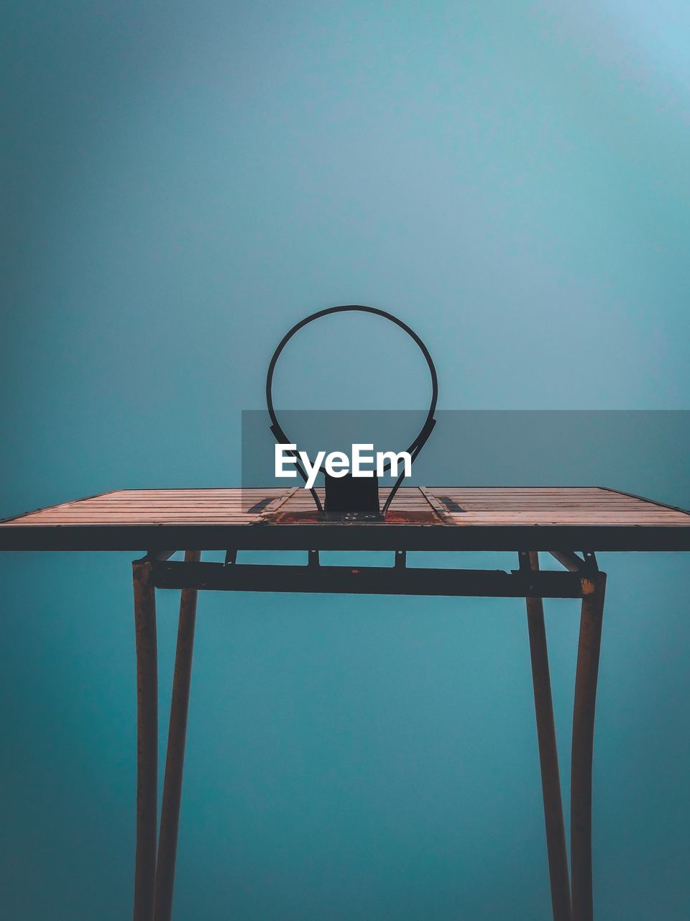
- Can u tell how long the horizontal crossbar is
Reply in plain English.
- That's around 116 cm.
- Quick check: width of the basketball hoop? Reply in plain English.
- 44 cm, roughly.
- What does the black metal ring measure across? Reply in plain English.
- About 47 cm.
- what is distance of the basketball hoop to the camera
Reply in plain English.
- Around 269 cm.
